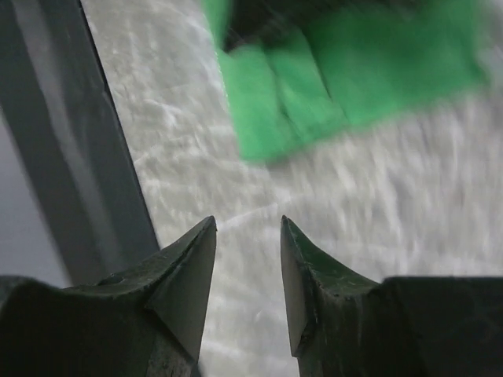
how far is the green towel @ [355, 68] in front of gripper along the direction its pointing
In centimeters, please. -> 12.7 cm.
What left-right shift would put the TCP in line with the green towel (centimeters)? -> Roughly 7.5 cm to the right for the green towel.
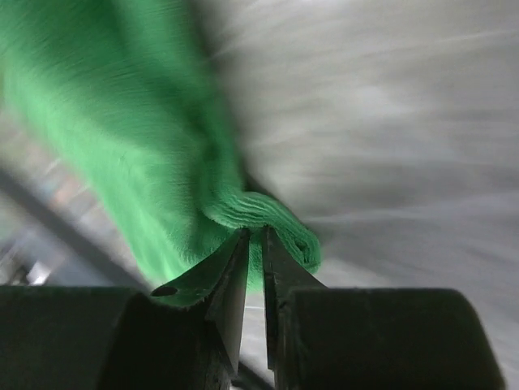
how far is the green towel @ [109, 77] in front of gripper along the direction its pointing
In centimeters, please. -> 4.8 cm.
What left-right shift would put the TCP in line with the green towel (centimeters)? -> Roughly 6.5 cm to the left for the green towel.
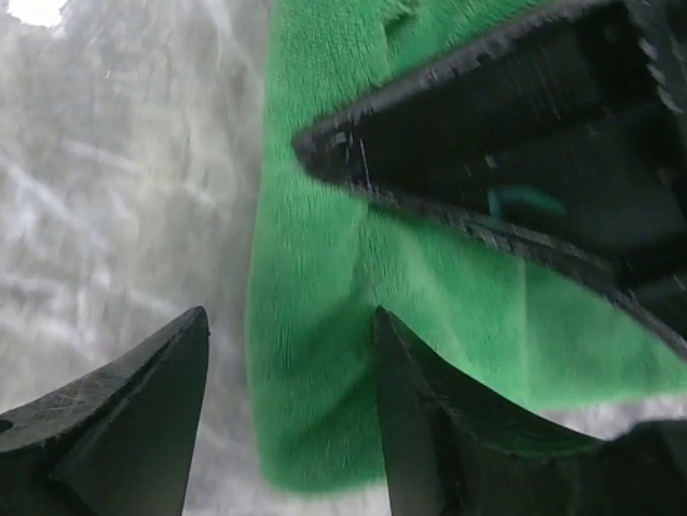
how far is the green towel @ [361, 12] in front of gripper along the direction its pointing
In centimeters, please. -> 5.0 cm.
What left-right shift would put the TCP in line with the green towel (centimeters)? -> Roughly 1.7 cm to the right for the green towel.
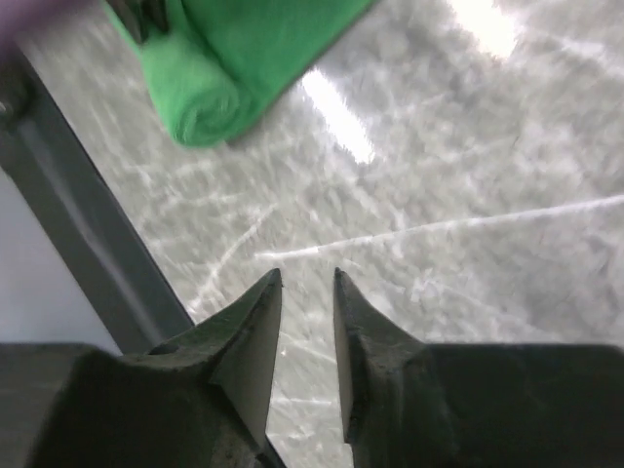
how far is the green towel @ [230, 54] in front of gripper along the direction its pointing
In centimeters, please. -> 17.9 cm.
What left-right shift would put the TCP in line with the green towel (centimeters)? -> Roughly 5.7 cm to the left for the green towel.
